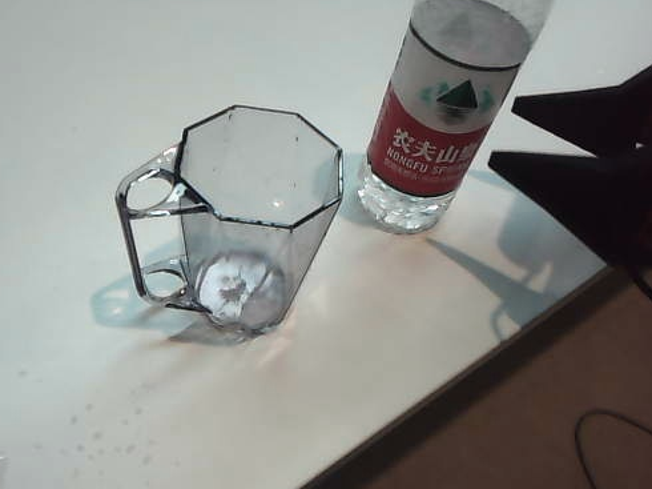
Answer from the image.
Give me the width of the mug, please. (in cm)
roughly 9.3 cm
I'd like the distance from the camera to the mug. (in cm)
roughly 33.0 cm
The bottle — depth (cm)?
roughly 30.1 cm
